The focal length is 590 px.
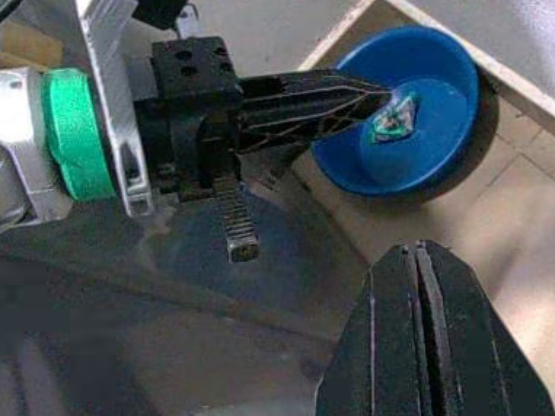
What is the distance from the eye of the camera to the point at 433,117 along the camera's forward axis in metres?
0.972

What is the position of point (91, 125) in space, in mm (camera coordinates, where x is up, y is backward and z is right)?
(32, -234, -71)

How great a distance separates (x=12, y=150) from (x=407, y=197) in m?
0.806

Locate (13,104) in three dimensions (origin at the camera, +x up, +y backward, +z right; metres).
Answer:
(0.039, -0.227, -0.096)

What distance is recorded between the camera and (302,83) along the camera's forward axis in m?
0.273

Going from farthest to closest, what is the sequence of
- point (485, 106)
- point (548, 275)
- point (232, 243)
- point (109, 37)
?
1. point (485, 106)
2. point (548, 275)
3. point (232, 243)
4. point (109, 37)

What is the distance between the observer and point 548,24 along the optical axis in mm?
540

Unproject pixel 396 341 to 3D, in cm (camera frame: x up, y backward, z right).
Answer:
(-1.8, -7.8, 1.6)

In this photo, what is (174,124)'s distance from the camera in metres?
0.243

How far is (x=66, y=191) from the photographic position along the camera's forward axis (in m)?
0.252

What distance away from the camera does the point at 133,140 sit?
23.1cm

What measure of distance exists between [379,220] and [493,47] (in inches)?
13.60

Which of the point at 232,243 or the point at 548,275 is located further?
the point at 548,275

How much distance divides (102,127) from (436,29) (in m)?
0.783

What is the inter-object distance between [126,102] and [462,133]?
0.696m

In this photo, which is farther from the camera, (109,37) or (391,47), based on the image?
(391,47)

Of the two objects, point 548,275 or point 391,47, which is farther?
point 391,47

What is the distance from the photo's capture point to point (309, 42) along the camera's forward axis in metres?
1.061

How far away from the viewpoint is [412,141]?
98.3 cm

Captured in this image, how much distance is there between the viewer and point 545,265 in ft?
2.601

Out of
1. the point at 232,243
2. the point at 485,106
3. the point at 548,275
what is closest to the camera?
the point at 232,243

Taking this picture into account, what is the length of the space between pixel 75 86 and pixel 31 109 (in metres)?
0.019
